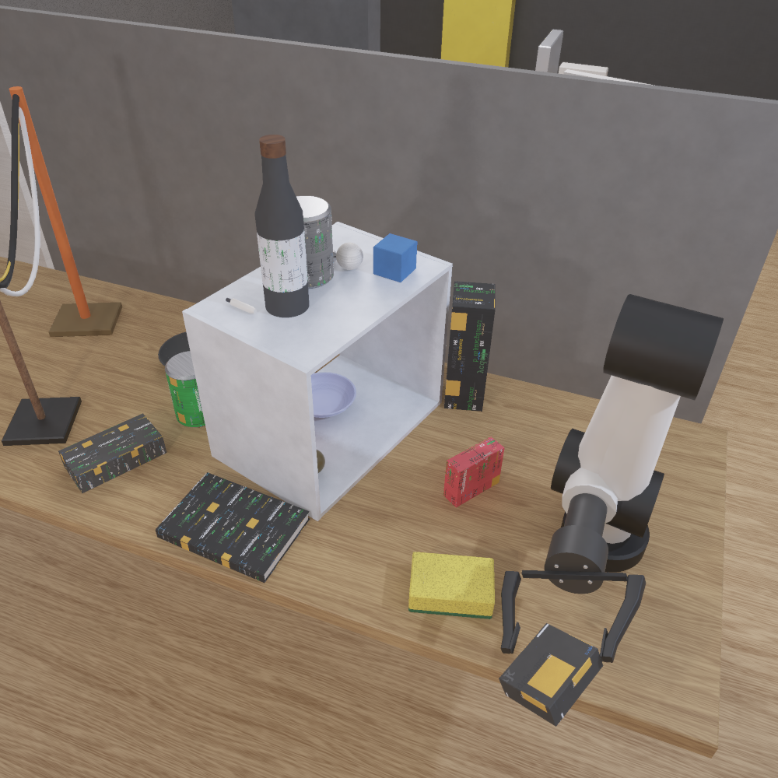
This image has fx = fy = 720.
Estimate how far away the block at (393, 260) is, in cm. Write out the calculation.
Actual size ≈ 6.4 cm
Opposite edges: (388, 279), (400, 236)
Size in pixels = √((400 - 388)² + (279 - 236)²) = 45 px
Depth = focal length × actual size / size in pixels = 720 × 6.4 / 45 = 102.4 cm
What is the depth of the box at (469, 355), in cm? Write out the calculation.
Actual size ≈ 22.0 cm
Opposite edges: (465, 409), (475, 282)
Size in pixels = √((475 - 465)² + (409 - 282)²) = 127 px
Depth = focal length × actual size / size in pixels = 720 × 22.0 / 127 = 124.7 cm
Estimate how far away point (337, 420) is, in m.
1.213
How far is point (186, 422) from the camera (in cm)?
119.7
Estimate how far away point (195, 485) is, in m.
1.085
